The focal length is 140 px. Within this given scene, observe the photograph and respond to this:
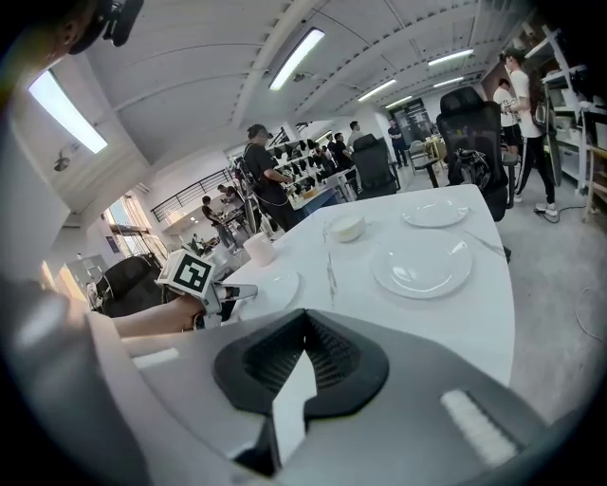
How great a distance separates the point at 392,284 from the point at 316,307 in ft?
0.40

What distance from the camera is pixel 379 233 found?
0.32 meters

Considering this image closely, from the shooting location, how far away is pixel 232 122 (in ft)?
8.07

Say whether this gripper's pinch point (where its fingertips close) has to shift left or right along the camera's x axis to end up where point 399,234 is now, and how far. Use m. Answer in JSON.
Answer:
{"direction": "right", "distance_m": 0.204}

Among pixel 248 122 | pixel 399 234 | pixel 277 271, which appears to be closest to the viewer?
pixel 399 234

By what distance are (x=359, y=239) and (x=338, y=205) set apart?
1.329 ft

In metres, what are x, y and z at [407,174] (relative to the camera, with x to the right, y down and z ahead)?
(2.719, -1.762, 3.208)

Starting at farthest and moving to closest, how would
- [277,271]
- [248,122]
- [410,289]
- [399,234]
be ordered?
1. [248,122]
2. [277,271]
3. [399,234]
4. [410,289]

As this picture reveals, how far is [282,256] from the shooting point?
0.47 meters

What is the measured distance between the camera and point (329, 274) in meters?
0.28

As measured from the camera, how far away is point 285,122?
10.823ft

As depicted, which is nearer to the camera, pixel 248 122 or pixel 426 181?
pixel 426 181

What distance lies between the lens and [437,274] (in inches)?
5.92

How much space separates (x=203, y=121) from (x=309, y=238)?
3.33 meters

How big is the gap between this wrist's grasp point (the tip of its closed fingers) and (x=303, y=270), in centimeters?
23.2

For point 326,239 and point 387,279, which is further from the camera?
point 326,239

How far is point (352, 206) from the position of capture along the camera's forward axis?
590 mm

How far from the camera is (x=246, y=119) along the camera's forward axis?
100.69 inches

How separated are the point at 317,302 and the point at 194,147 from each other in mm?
3828

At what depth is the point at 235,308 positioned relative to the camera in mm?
316

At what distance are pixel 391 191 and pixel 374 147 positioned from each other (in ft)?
2.23

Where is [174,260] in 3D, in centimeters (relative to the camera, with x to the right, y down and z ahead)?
(-21.8, 3.5, 18.5)

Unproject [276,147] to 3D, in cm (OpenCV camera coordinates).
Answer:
(-62.0, -189.1, 262.5)

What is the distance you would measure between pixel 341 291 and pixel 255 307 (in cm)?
19.3

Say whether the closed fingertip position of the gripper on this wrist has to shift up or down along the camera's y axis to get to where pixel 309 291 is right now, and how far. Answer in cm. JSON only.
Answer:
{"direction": "down", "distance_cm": 4.6}

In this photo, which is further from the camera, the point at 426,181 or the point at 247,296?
the point at 426,181

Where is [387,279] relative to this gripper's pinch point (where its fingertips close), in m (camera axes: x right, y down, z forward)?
(0.127, 0.006, 0.086)
